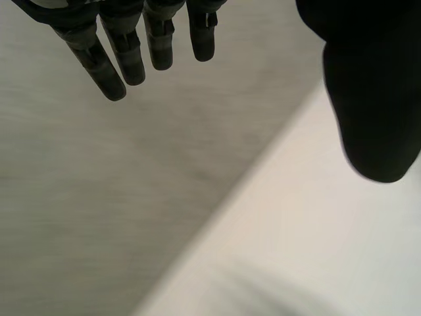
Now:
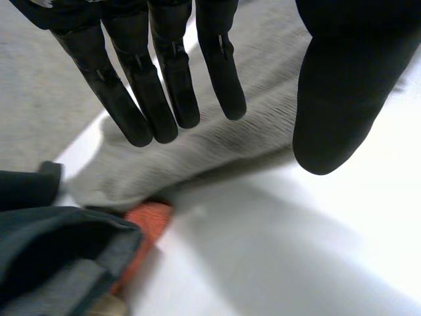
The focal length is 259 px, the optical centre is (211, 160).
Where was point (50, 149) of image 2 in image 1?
[147, 294]
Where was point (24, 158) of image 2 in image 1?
[123, 307]
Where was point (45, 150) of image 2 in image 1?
[142, 296]
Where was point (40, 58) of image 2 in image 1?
[146, 209]
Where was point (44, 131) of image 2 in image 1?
[143, 277]
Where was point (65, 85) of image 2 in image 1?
[164, 230]
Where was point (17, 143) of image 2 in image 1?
[119, 291]
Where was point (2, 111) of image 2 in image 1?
[112, 262]
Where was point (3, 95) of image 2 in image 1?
[114, 247]
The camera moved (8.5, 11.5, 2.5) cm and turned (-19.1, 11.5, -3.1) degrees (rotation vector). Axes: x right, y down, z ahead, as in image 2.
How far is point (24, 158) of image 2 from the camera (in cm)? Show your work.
Match in image 1: (123, 307)
Lens distortion: small
Without the rotation = (123, 307) rotated by (19.1, -11.5, 3.1) degrees = (69, 210)
Disparity in y = 210 - 158 = 52 px
Pixels from centre = 210 - 160 = 50 px
Depth = (focal length * move down - pixels from centre * move ahead) / disparity = (259 * 11.5 - 50 * 2.5) / 52 = (2978.5 - 125) / 52 = 2853.5 / 52 = 54.9 cm
